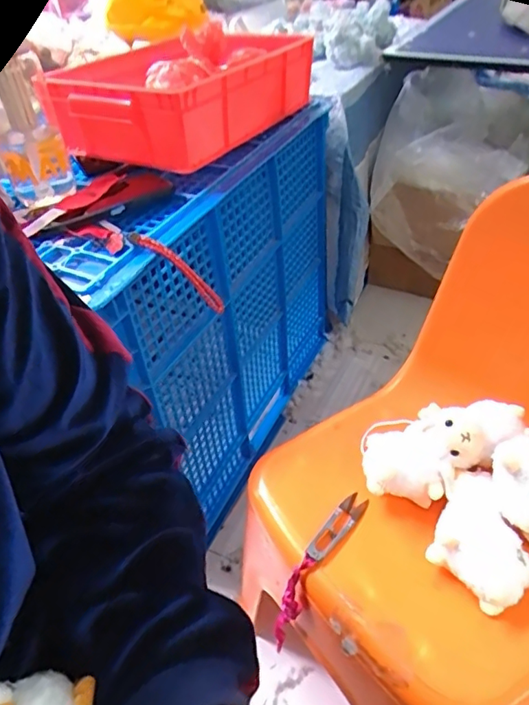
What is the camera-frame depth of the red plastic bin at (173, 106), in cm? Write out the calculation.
Opposite edges: (50, 120), (312, 38)
Physical size across the line of sight ≈ 38.9 cm
Size in the image = √((312 − 50)² + (120 − 38)²) = 275 px
Focal length ≈ 530 px
Distance = focal length × physical size / size in the image = 530 × 38.9 / 275 = 75.0 cm
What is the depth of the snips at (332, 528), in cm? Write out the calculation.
Opposite edges: (357, 493), (308, 557)
Physical size across the line of sight ≈ 8.0 cm
Size in the image = √((357 − 308)² + (557 − 493)²) = 81 px
Distance = focal length × physical size / size in the image = 530 × 8.0 / 81 = 52.3 cm
